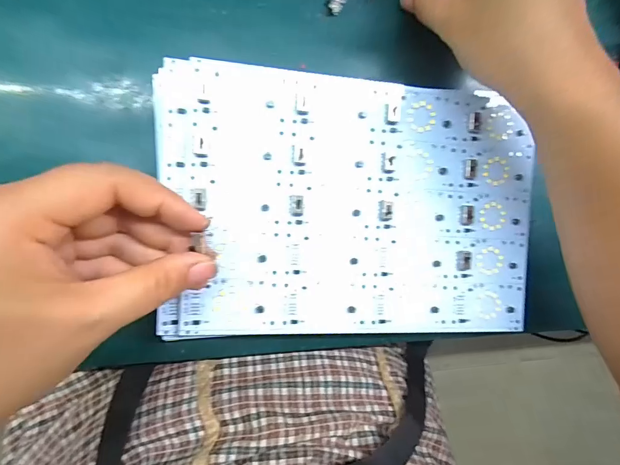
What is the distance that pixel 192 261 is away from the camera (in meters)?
0.166

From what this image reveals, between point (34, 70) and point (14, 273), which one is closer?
point (14, 273)

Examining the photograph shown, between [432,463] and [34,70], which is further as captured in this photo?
[432,463]

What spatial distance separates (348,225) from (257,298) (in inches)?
2.97

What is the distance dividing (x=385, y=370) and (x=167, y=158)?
235mm

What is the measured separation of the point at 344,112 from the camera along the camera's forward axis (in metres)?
0.229

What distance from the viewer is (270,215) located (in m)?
0.224

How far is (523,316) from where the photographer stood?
259 millimetres

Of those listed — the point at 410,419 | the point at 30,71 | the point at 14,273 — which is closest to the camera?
the point at 14,273

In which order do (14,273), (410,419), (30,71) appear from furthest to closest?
(410,419) > (30,71) > (14,273)

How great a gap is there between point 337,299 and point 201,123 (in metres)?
0.139

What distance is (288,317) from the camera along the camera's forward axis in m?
0.228

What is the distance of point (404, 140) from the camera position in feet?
0.783

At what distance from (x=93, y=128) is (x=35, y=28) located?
6.6 cm

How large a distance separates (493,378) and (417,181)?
3.886 ft

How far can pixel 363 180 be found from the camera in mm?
235

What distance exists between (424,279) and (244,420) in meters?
0.155

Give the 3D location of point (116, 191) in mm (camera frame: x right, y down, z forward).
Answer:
(-77, -16, 142)

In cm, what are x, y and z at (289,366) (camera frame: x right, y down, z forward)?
(-1.6, 10.3, 27.4)

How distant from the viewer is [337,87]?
0.747ft

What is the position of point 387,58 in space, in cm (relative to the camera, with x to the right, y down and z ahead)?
(5.5, -12.2, 25.0)

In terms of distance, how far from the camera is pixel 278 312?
22.7 cm
